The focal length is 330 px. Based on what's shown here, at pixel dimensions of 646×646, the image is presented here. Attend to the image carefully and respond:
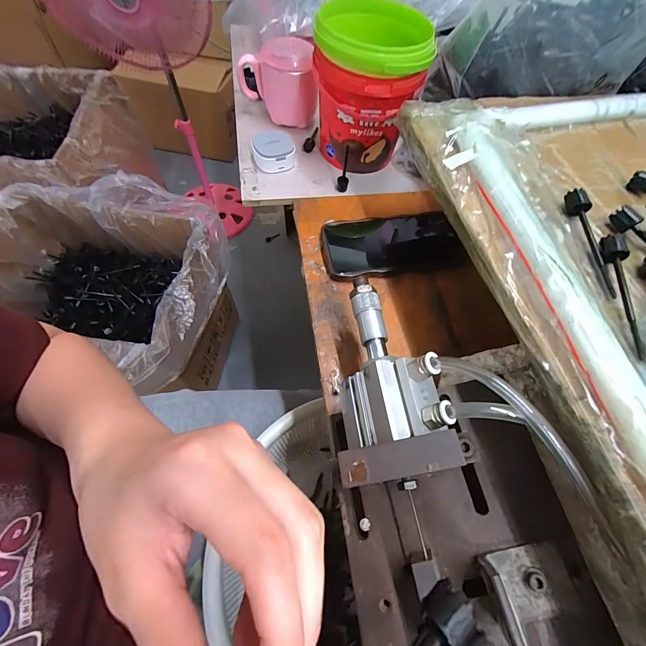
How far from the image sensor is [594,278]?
20.8cm

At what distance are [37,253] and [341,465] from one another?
0.966 meters

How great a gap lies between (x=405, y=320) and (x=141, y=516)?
0.273 meters

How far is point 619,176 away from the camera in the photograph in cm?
25.7

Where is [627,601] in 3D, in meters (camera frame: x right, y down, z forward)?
(0.189, 0.171, 0.201)

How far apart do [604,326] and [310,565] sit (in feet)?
0.625

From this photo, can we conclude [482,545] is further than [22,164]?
No

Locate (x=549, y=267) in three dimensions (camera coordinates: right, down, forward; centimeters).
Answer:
(14.1, -3.5, 19.2)

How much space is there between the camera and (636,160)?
26.6 centimetres

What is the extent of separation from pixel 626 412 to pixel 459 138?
22.4 cm

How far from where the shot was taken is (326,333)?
33.2cm

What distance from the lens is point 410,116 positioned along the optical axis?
289 millimetres

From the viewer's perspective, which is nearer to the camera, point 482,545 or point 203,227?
point 482,545

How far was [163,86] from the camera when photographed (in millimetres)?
1128

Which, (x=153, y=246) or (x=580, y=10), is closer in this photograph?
(x=580, y=10)

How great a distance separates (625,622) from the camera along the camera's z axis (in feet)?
0.651

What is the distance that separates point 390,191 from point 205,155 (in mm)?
1431

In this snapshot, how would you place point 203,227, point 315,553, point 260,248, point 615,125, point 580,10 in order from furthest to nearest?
point 260,248 → point 203,227 → point 580,10 → point 615,125 → point 315,553

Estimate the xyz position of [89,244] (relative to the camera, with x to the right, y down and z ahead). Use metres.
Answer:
(-0.608, -0.209, 0.878)

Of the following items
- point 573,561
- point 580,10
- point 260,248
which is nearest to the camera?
point 573,561

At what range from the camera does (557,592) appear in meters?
0.196

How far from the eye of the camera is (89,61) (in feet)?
3.845

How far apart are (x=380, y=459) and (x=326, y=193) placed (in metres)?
0.350
